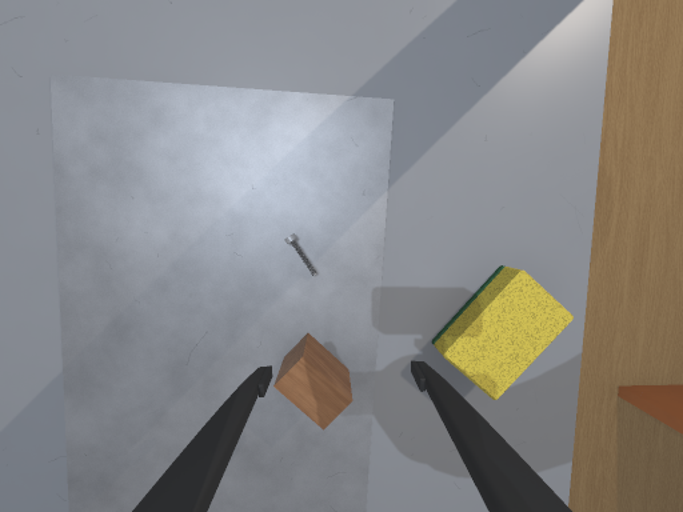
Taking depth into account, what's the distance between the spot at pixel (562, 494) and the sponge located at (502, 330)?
approx. 7.7 inches
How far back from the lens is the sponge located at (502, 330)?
approx. 8.8 inches
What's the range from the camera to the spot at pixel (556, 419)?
approx. 10.4 inches
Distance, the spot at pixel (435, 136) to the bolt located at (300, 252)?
approx. 5.7 inches
